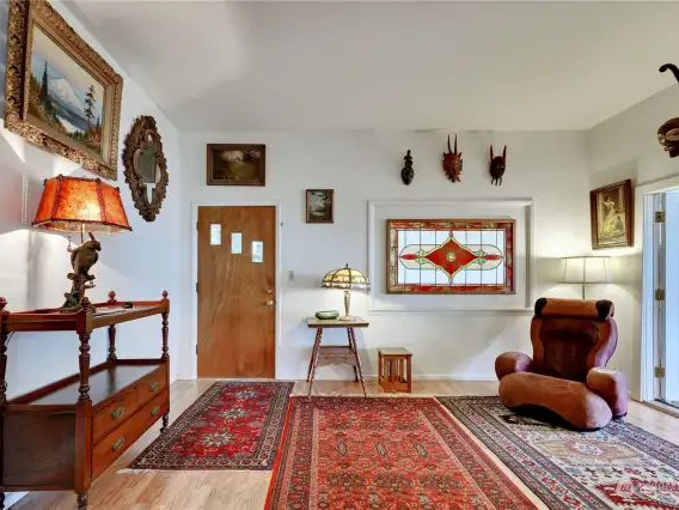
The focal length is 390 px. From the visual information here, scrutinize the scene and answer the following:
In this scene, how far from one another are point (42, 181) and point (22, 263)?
1.54ft

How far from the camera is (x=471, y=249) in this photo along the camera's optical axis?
4427mm

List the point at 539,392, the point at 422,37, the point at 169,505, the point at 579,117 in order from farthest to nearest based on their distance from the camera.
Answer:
the point at 579,117 → the point at 539,392 → the point at 422,37 → the point at 169,505

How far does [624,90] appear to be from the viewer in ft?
11.6

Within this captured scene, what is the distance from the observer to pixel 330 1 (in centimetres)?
228

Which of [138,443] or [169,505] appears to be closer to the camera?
[169,505]

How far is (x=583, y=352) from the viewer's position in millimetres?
3377

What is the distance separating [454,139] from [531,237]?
4.49 ft

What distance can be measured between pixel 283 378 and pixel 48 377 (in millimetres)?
2464

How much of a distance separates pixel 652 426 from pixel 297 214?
359 centimetres

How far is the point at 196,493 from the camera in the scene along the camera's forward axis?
208 centimetres

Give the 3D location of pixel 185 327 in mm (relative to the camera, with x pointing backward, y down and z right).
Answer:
(-4243, 790, -1682)

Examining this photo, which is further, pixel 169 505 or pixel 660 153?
pixel 660 153

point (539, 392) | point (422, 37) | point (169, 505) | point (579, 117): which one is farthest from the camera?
point (579, 117)

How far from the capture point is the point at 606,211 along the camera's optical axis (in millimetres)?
4182

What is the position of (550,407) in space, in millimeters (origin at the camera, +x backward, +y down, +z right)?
(-3095, 1166, 1609)

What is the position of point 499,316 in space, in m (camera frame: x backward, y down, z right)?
(-4.41, 0.68, 1.74)

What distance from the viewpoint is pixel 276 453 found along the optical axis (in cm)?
254

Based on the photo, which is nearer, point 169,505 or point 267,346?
point 169,505

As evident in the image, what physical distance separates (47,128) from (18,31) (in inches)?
17.9

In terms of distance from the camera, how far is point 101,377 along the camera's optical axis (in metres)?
2.36

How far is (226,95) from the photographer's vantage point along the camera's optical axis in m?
3.46

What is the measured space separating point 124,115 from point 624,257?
4708 millimetres
